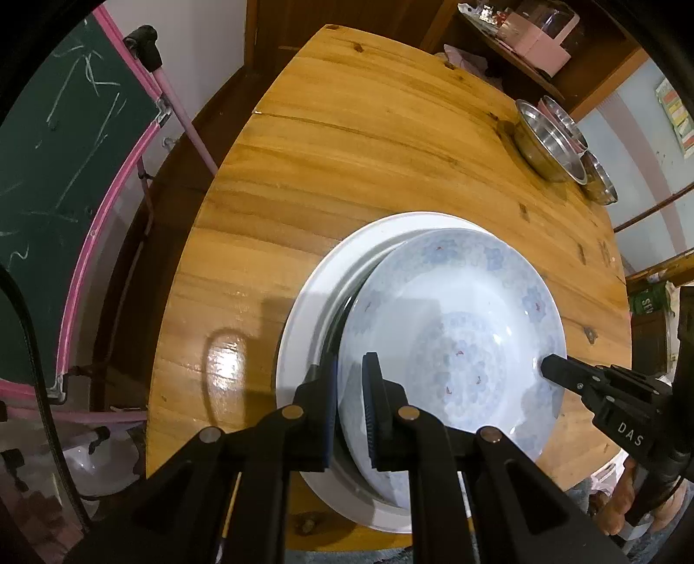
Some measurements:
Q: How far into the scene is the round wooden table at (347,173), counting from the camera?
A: Roughly 19.2 centimeters from the viewpoint.
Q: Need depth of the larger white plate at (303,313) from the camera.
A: The depth is 13.9 centimeters.
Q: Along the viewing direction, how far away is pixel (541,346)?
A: The camera is 16.0 centimeters from pixel (541,346).
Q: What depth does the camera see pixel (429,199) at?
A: It's roughly 20.4 centimeters from the lens.
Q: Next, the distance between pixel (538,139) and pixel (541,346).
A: Around 24.7 centimeters.
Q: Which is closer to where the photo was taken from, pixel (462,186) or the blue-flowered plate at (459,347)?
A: That's the blue-flowered plate at (459,347).
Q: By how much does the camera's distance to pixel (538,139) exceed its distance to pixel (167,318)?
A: Something like 7.9 centimeters.
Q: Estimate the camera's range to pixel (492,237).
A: The camera is 15.6 centimeters from pixel (492,237).
